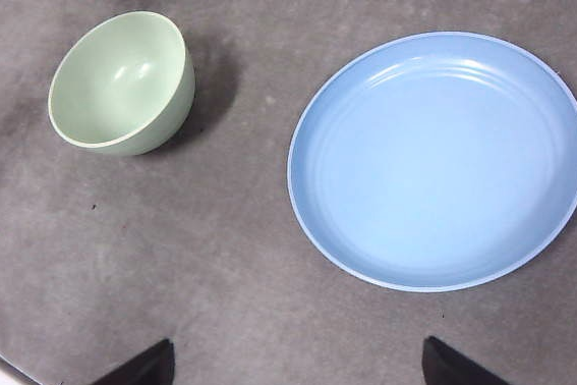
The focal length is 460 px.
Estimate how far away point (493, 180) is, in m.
0.321
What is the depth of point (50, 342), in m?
0.391
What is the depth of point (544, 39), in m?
0.350
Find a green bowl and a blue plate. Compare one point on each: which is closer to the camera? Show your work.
Green bowl: pixel (121, 94), depth ~ 43.1 cm
Blue plate: pixel (438, 160), depth ~ 33.8 cm
Comparison: 33.8 < 43.1
Answer: blue plate
